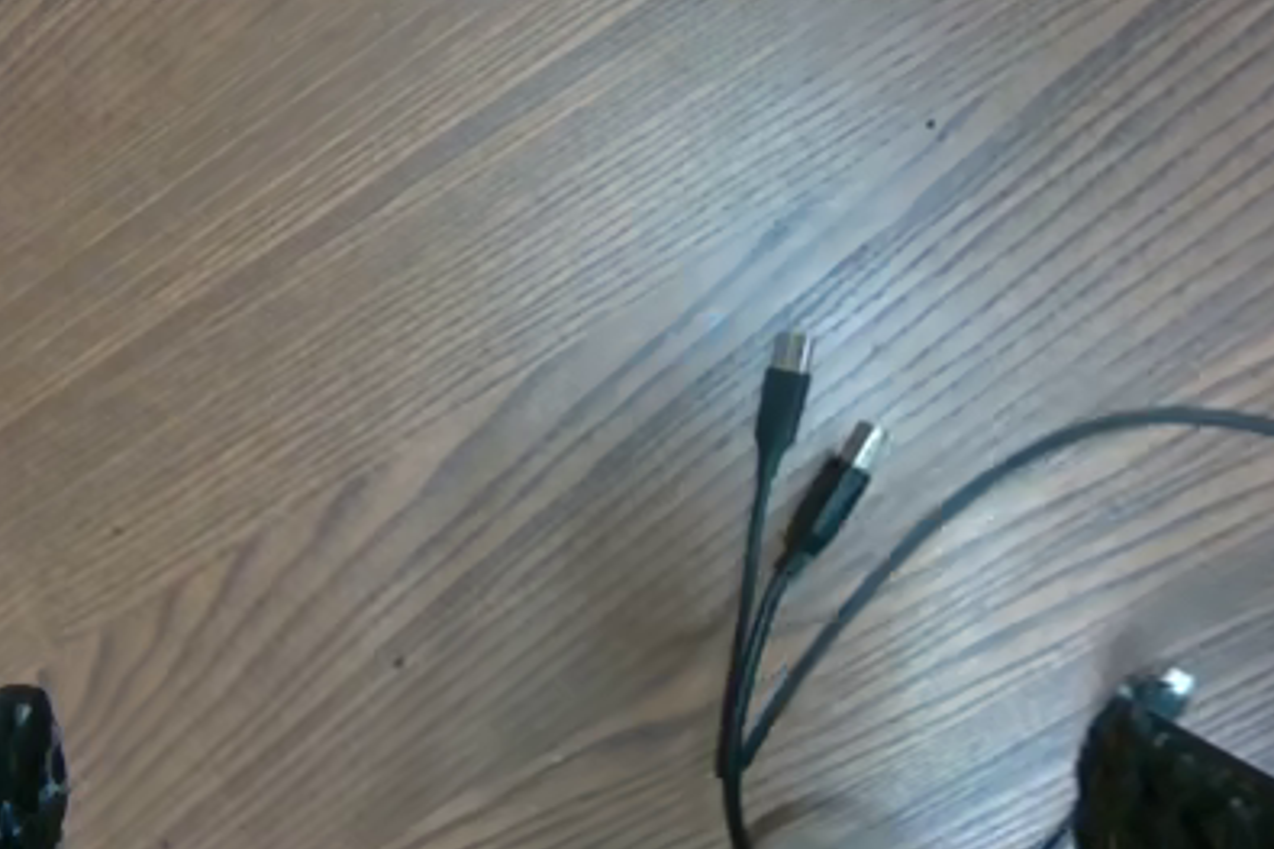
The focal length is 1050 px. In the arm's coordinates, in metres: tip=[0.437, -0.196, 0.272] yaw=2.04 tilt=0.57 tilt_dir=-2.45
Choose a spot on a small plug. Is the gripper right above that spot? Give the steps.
Small plug: pixel (833, 492)
Where the gripper would land: (688, 550)
Error right in the image ≈ 0.050 m
Error up in the image ≈ 0.021 m
Image right, in the arm's axes = (cos(yaw), sin(yaw)) = (cos(2.04), sin(2.04)) = (-0.452, 0.892)
Image up, in the arm's axes = (-sin(yaw), cos(yaw)) = (-0.892, -0.452)
Move = error right * image right + error up * image up = 0.050 * (-0.452, 0.892) + 0.021 * (-0.892, -0.452) = (-0.041, 0.035) m
New position = tip + move = (0.437, -0.196) + (-0.041, 0.035) = (0.396, -0.161) m
Length of the move = sqrt((-0.041)^2 + 0.035^2) = 0.054 m
Lined up (within 0.02 m)? 0.054 >= 0.02, so no
